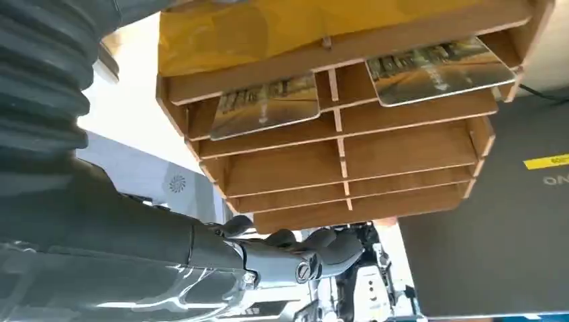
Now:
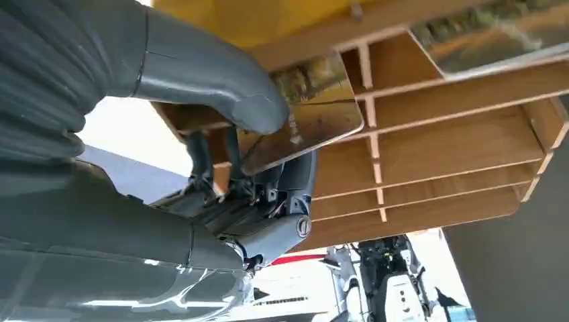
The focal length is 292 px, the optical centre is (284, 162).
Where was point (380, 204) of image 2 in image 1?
[347, 195]
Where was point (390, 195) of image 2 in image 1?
[355, 188]
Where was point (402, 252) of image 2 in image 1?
[374, 245]
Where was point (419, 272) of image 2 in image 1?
[388, 265]
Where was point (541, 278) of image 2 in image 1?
[473, 262]
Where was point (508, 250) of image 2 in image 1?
[450, 239]
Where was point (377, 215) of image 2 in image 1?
[344, 204]
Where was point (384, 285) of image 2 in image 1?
[355, 275]
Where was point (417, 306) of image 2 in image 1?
[383, 296]
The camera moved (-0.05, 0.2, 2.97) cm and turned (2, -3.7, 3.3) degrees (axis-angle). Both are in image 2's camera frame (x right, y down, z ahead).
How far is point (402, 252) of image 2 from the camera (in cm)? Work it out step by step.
Match in image 1: (374, 245)
Lens distortion: small
With the camera's turn undone = (374, 245) rotated by (-2, 3.7, -3.3) degrees = (401, 252)
Disparity in x = 401 - 402 = -1 px, too small to triangulate
Depth ≈ 199.5 cm
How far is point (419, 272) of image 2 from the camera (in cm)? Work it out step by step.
Match in image 1: (388, 265)
Lens distortion: small
With the camera's turn undone = (388, 265) rotated by (-2, 3.7, -3.3) degrees = (418, 273)
Disparity in x = 418 - 419 = -1 px, too small to triangulate
Depth ≈ 203.1 cm
